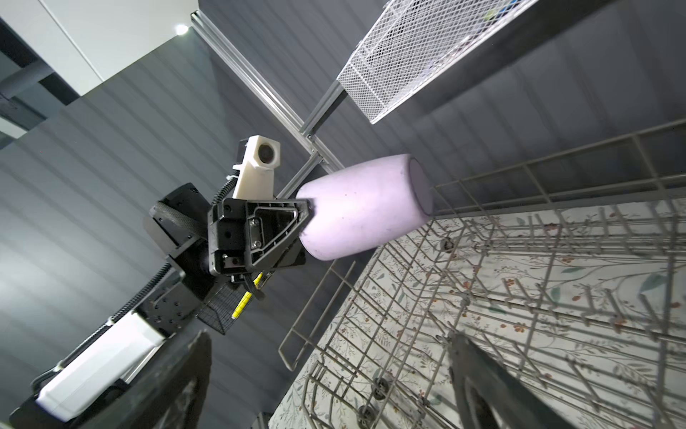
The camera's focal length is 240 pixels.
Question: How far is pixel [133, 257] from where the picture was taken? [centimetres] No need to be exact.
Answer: Somewhere near 65 centimetres.

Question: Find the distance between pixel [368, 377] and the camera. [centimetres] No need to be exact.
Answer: 49 centimetres or so.

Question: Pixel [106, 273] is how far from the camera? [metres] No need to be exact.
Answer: 0.62 metres, roughly.

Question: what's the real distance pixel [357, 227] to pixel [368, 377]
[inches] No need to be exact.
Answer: It's about 17 inches.

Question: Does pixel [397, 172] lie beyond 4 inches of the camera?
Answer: Yes

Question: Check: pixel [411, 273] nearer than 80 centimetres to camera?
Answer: Yes

